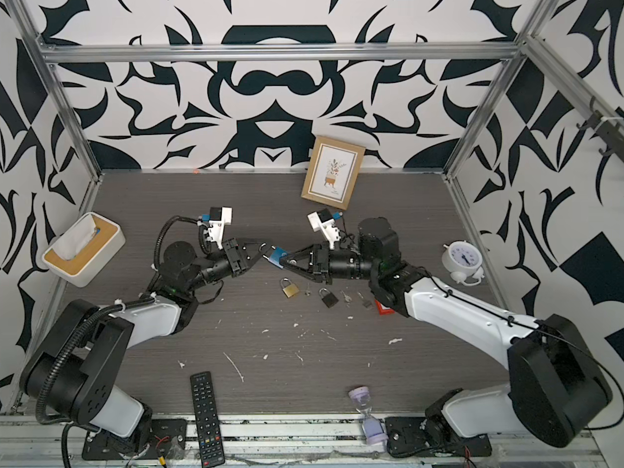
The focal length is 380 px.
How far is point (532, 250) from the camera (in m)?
0.92
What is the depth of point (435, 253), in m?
1.05
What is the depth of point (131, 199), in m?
1.20
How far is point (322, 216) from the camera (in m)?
0.78
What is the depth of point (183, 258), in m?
0.66
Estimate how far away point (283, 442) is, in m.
0.76
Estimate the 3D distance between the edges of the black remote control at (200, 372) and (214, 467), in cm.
17.5
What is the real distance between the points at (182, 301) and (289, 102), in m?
0.68
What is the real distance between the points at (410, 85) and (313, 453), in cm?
94.3
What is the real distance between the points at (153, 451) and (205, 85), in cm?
87.9
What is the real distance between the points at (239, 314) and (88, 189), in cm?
69.5
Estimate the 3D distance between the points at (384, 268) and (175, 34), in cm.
74.0
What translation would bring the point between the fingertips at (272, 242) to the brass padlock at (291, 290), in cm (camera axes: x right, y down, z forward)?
5.8, 14.0, 19.5
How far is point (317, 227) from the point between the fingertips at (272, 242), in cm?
9.8
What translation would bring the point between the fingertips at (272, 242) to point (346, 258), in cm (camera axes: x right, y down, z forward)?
13.8, 2.4, -7.1
